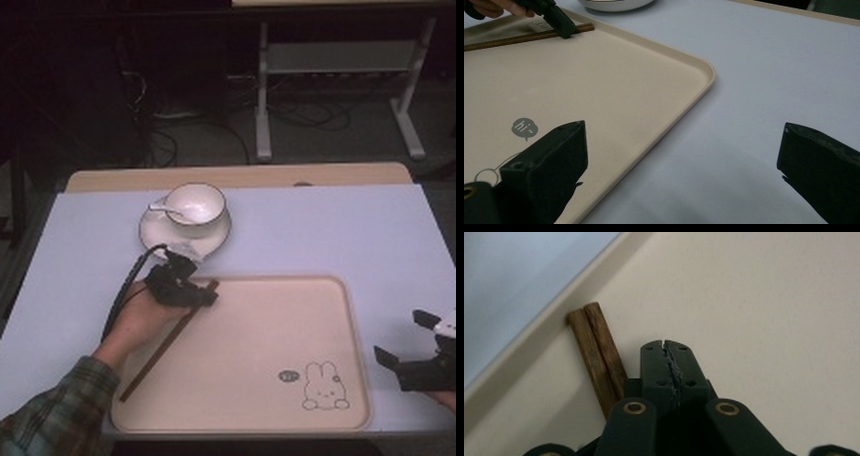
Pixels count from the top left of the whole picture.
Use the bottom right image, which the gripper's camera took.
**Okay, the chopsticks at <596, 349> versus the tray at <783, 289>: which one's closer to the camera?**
the chopsticks

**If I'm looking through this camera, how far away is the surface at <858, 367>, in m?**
0.149 meters

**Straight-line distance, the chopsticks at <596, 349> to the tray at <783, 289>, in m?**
0.107 meters

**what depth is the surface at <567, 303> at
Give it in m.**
0.107 meters

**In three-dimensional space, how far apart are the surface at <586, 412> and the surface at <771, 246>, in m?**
0.137 meters

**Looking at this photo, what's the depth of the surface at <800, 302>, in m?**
0.154 meters

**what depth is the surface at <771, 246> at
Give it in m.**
0.164 meters

